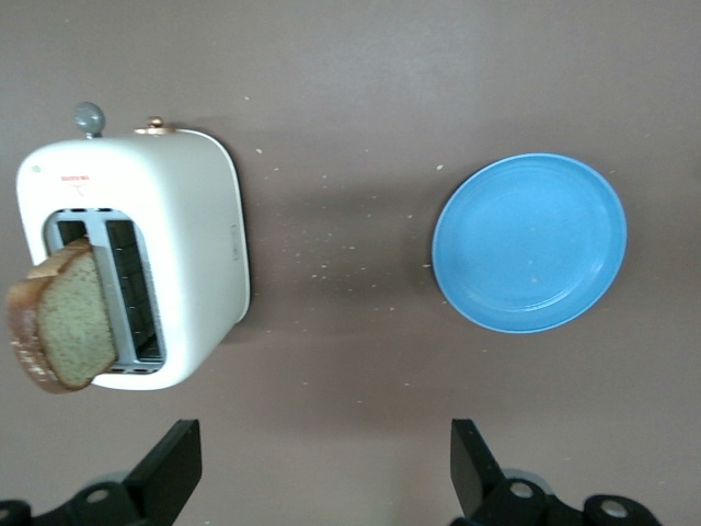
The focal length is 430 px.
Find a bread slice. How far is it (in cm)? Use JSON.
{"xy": [57, 309], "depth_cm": 30.7}
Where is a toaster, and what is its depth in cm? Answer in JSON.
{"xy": [151, 194], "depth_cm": 32.2}
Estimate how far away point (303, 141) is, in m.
0.46
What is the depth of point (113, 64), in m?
0.45
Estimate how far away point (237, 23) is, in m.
0.42
